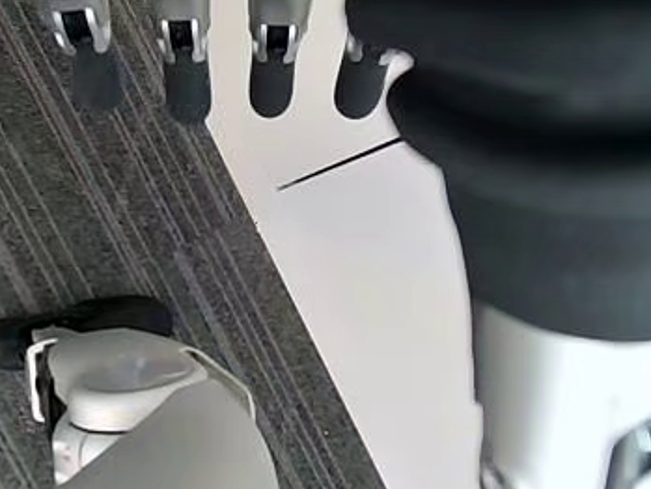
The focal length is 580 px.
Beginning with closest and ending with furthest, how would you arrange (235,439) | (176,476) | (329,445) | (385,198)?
(176,476)
(235,439)
(385,198)
(329,445)

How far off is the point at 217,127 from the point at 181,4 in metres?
0.511

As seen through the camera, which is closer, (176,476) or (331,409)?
(176,476)

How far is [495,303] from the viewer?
0.231 feet

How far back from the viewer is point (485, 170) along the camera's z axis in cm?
6.2

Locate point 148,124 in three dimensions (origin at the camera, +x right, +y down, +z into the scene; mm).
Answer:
(-199, -135, 633)

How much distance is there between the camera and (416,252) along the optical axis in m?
0.433

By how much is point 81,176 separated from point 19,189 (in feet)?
0.204

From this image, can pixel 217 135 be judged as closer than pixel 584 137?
No

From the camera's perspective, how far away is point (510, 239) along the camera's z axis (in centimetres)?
6.5

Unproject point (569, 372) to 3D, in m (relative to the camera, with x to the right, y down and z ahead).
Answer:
(0.025, 0.013, 0.065)

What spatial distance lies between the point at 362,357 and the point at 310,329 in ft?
0.352

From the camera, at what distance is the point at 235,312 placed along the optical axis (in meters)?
0.666

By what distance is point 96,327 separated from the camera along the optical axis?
0.598 metres

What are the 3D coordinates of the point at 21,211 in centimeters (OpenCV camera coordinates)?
(-31.4, -3.4, 57.5)

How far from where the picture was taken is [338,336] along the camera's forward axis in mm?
636

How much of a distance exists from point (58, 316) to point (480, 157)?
23.90 inches

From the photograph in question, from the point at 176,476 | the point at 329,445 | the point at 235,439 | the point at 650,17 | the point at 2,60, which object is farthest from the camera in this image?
the point at 329,445

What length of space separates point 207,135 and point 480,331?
0.625 m

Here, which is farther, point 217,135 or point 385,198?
point 217,135

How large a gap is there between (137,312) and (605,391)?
0.605 m

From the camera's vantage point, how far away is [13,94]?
57.6cm

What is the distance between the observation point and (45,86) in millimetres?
589
